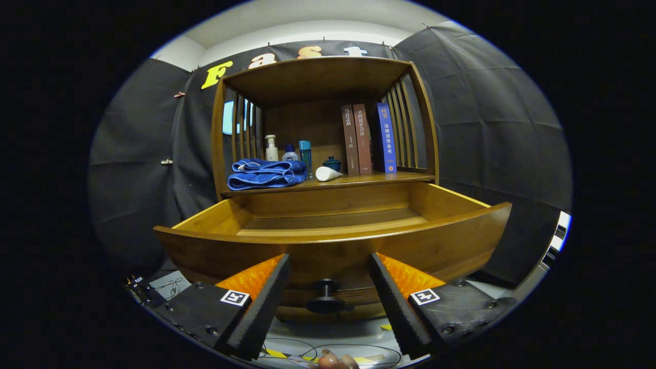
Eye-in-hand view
From the camera's viewpoint, the farther of the spot at pixel (196, 140) and the spot at pixel (296, 167) is the spot at pixel (196, 140).
The distance of the spot at pixel (420, 209) from the spot at pixel (466, 232) is about 28.0 cm.
Along the camera's viewing axis, the spot at pixel (399, 88) is 44.0 cm out.
